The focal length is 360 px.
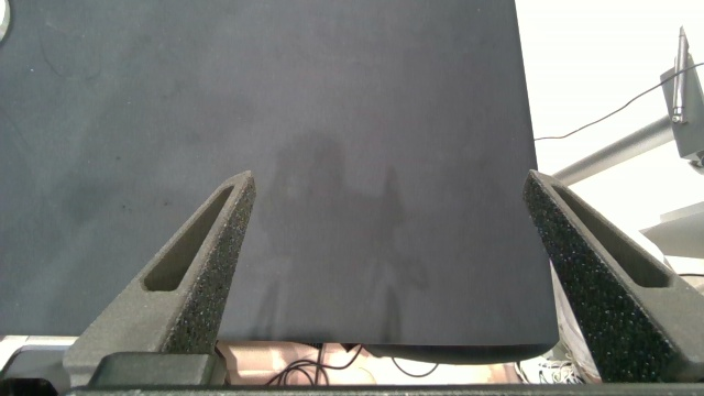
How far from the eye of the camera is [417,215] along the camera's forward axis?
346 mm

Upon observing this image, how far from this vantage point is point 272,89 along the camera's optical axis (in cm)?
35.4

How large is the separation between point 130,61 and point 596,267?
15.54 inches

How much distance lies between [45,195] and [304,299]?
225 mm

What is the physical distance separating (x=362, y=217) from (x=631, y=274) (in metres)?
0.26

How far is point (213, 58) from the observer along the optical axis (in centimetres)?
35.1

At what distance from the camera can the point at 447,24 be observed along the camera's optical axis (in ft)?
1.38

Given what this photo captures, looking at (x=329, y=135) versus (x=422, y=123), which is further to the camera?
(x=422, y=123)

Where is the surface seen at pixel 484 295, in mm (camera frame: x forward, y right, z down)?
(336, 120, 91)

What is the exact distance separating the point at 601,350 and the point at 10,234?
376 millimetres

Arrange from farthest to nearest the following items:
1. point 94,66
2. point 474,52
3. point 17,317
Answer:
point 474,52, point 94,66, point 17,317

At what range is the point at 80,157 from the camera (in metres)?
0.30

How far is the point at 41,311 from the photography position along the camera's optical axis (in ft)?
0.86

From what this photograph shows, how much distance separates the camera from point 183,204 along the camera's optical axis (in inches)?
12.03

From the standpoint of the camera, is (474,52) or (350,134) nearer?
(350,134)

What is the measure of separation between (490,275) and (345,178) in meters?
0.17

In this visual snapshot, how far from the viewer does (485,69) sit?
1.358 ft

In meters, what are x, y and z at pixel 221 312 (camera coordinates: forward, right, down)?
(0.095, -0.036, 0.031)

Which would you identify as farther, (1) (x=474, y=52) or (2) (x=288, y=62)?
(1) (x=474, y=52)

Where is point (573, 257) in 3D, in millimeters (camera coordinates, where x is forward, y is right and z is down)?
(95, 58, 16)

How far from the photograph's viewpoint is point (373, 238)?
33.1cm

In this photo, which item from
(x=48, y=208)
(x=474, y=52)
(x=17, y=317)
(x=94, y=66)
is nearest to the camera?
(x=17, y=317)

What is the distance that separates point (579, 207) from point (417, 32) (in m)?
0.36
